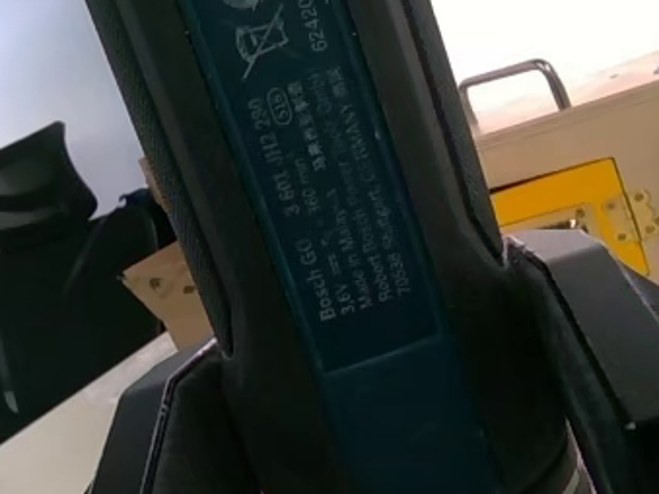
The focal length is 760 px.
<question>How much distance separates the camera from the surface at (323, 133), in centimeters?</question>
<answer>approx. 7.1 centimeters</answer>
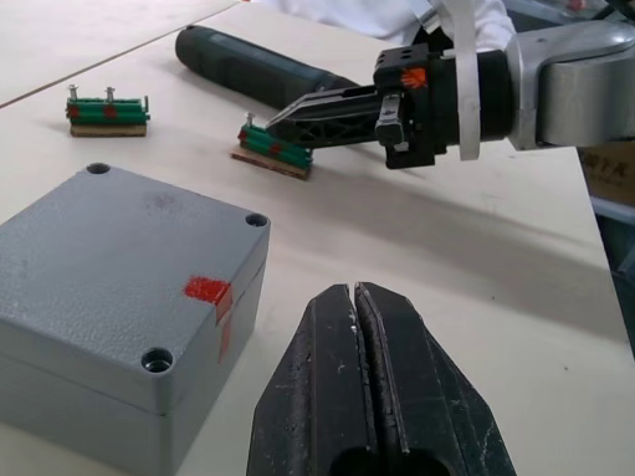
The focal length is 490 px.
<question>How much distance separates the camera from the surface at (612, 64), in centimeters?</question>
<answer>approx. 24.1 centimeters</answer>
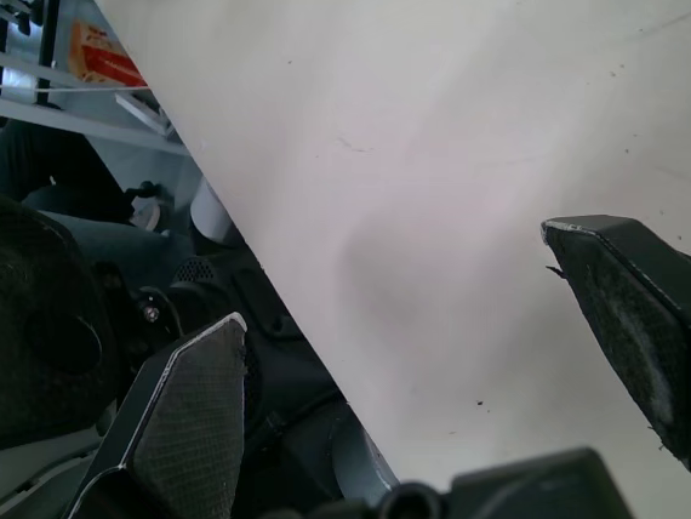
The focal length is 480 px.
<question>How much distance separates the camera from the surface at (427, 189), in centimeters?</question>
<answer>approx. 13.6 centimeters</answer>
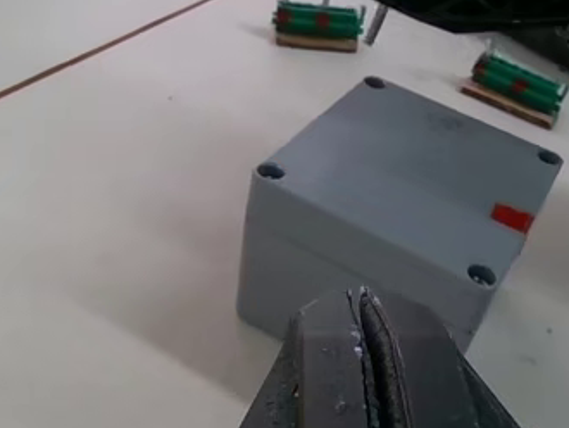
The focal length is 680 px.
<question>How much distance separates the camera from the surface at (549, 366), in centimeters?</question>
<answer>approx. 22.2 centimeters</answer>
